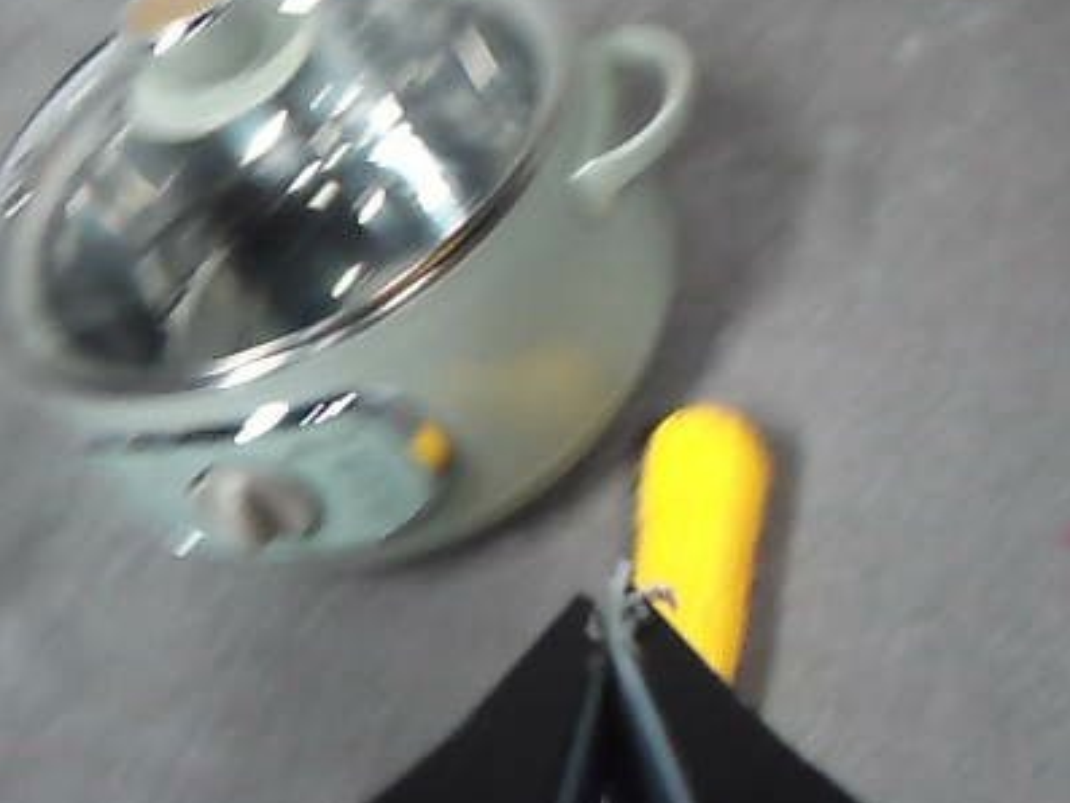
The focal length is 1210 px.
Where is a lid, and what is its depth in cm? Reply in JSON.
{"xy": [262, 160], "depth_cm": 53.6}
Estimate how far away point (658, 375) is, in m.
0.49
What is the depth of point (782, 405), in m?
0.46
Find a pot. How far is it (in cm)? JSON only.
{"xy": [322, 249], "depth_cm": 54.4}
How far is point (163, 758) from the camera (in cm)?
45.6
